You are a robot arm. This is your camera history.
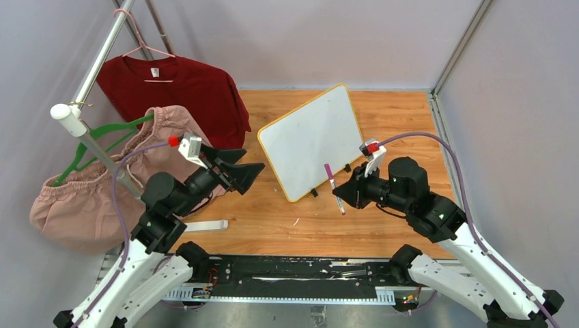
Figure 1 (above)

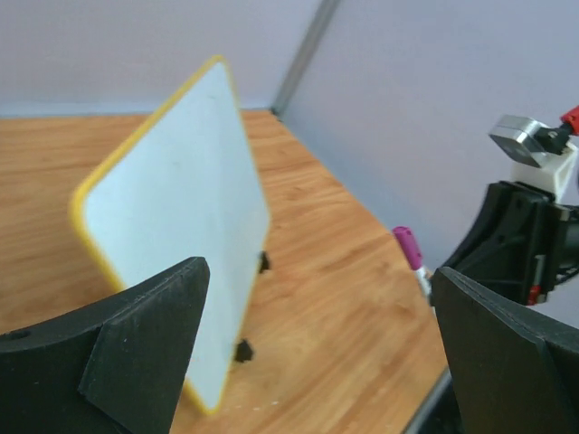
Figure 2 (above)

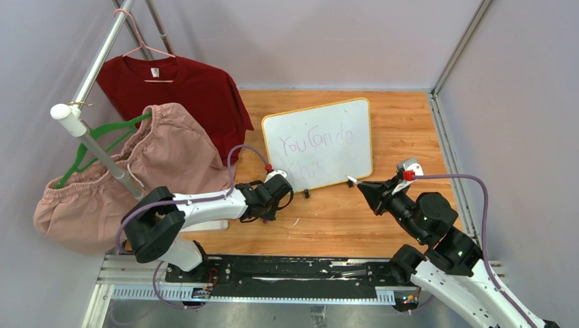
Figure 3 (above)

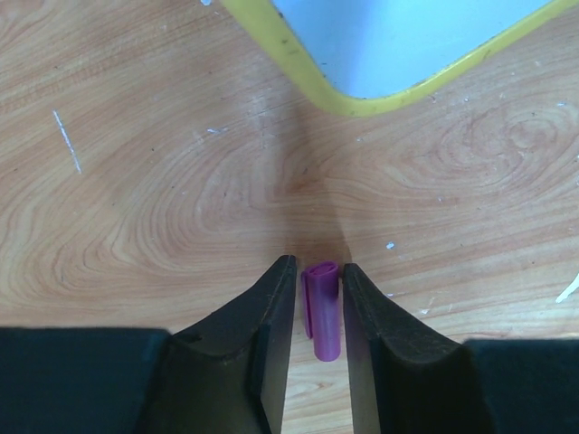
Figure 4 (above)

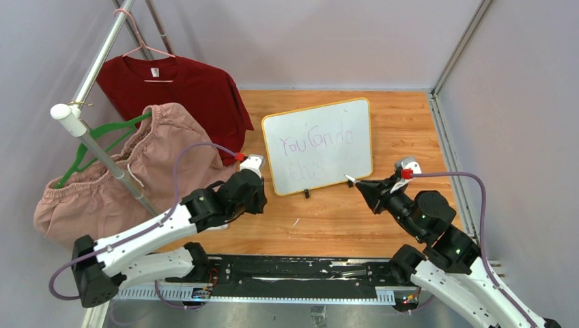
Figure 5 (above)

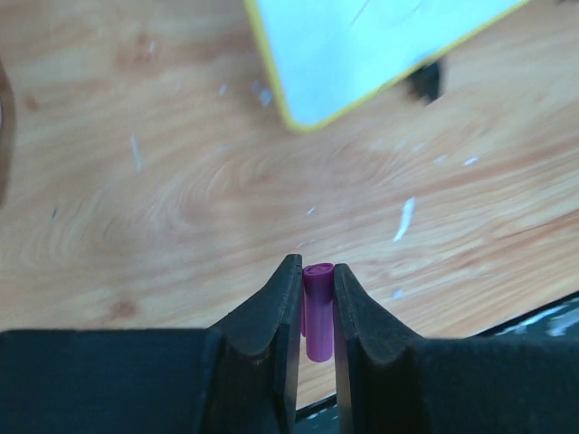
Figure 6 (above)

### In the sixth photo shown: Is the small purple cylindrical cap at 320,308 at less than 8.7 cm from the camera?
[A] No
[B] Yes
A

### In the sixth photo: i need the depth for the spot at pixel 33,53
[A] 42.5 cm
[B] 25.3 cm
B

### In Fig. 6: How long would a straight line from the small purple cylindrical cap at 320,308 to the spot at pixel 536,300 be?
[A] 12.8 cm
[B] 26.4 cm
B

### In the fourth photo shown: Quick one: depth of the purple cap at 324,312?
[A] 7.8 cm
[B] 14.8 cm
B

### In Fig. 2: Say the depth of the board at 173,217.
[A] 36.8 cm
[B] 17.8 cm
A

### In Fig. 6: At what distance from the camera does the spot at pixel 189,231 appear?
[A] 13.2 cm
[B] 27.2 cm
B

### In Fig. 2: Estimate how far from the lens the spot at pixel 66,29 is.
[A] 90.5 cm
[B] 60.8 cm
B

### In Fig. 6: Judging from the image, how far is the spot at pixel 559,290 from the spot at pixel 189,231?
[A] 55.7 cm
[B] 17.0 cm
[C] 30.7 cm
C

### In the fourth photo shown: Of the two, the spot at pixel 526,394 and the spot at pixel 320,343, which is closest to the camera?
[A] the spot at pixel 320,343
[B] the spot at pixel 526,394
B

